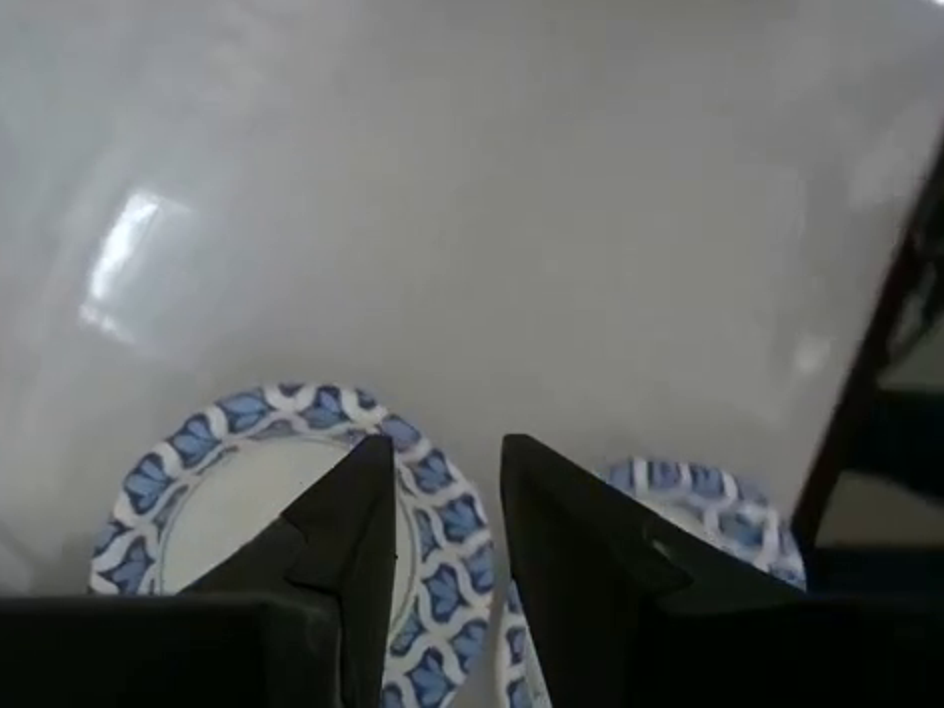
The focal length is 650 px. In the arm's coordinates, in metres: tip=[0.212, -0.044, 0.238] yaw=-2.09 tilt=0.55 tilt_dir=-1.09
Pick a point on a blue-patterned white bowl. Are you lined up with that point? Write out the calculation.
Blue-patterned white bowl: pixel (291, 411)
Going straight down, the gripper lands at: (272, 438)
Offset right in the picture: about 0.006 m
Offset up in the picture: about 0.013 m
Picture right, in the arm's axes = (cos(yaw), sin(yaw)) = (cos(-2.09), sin(-2.09)) = (-0.496, -0.868)
Picture up, in the arm's axes = (-sin(yaw), cos(yaw)) = (0.868, -0.496)
Move = offset right * picture right + offset up * picture up = 0.006 * (-0.496, -0.868) + 0.013 * (0.868, -0.496) = (0.008, -0.012) m
Goal = tip + move = (0.212, -0.044) + (0.008, -0.012) = (0.220, -0.056) m
Distance to move = sqrt(0.008^2 + (-0.012)^2) = 0.014 m
Lined up (within 0.02 m)? 0.014 < 0.02, so yes
